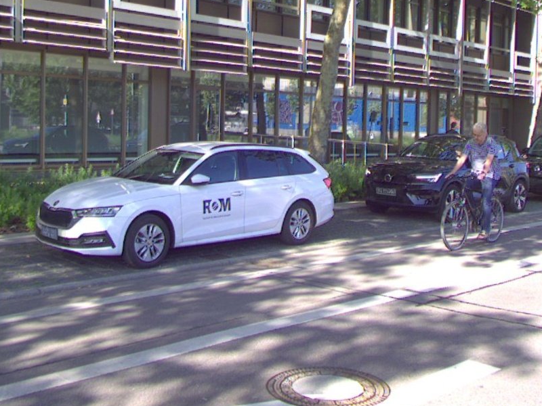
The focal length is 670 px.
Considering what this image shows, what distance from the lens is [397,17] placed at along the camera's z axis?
97.7ft

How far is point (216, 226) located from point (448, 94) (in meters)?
25.3

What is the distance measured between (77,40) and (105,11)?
1.25 meters

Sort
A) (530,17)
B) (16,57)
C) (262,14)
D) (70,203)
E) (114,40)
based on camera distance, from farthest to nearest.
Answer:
(530,17), (262,14), (114,40), (16,57), (70,203)

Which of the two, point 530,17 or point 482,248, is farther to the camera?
point 530,17

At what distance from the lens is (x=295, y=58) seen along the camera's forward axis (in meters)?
21.8

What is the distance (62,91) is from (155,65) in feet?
26.3

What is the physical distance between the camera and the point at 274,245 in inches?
389

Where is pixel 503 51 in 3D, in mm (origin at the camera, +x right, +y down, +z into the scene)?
(11492, -7278, 33748)

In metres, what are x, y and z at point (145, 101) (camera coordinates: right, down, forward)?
(-3.79, -2.94, 19.89)

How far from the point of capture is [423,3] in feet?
94.6

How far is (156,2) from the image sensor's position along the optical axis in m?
19.1

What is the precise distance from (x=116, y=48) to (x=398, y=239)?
9.82 metres

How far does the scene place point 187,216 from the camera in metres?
8.51

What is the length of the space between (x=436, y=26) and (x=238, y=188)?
23.3 metres

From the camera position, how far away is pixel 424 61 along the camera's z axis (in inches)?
1068

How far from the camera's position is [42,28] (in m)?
15.6

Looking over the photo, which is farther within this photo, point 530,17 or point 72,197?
point 530,17

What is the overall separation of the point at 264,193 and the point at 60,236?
2.87 metres

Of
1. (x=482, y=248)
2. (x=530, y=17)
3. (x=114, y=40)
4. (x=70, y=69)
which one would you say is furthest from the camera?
(x=530, y=17)

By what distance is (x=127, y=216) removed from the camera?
7.92 meters

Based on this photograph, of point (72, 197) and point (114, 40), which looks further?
point (114, 40)

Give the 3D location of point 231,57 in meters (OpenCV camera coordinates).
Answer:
(-1.24, -4.34, 20.51)
